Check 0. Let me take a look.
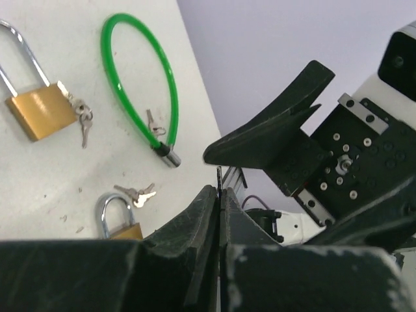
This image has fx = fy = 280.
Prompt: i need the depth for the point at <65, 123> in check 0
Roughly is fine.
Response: 32 cm

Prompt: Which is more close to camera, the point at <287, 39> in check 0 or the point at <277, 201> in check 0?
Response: the point at <287, 39> in check 0

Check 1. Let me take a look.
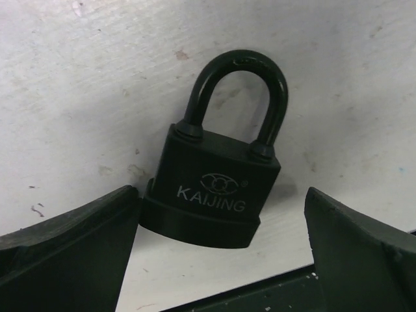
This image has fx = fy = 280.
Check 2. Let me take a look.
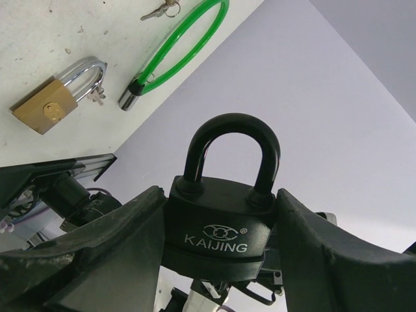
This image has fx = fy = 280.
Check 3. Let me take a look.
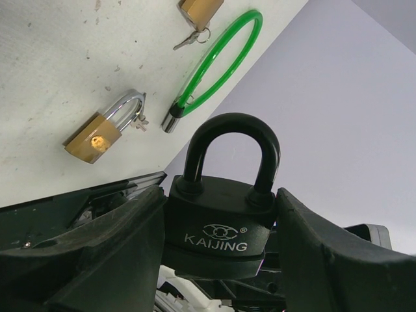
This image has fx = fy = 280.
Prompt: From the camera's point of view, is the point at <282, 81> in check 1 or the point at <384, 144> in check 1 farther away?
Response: the point at <384, 144> in check 1

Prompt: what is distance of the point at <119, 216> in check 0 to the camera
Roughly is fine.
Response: 38 cm

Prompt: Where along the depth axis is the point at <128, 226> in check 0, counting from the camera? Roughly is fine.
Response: 38 cm

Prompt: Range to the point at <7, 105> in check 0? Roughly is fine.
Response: 28 cm

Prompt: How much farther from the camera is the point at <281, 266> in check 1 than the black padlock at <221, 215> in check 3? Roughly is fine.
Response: 6 cm

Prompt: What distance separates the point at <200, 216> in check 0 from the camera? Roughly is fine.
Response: 10 cm

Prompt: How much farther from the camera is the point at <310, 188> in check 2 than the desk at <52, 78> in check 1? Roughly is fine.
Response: 74 cm

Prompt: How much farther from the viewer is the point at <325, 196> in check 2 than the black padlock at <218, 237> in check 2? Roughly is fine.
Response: 74 cm

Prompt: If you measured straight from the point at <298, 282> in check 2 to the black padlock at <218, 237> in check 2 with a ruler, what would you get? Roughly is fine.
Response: 5 cm

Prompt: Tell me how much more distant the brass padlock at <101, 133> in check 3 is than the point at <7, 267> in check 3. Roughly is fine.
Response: 27 cm

